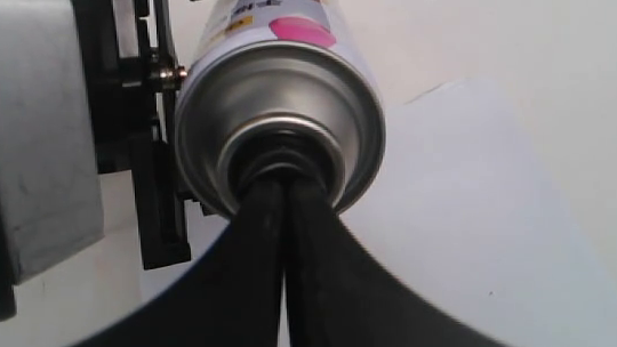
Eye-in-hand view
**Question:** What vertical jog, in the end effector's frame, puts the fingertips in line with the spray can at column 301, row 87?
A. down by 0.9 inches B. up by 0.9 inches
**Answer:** B.

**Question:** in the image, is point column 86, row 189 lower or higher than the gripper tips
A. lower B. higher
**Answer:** B.

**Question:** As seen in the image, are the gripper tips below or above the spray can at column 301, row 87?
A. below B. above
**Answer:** A.

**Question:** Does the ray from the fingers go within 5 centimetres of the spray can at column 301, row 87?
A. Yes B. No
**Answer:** A.

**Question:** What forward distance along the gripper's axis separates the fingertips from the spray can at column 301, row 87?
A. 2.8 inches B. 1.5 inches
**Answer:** B.

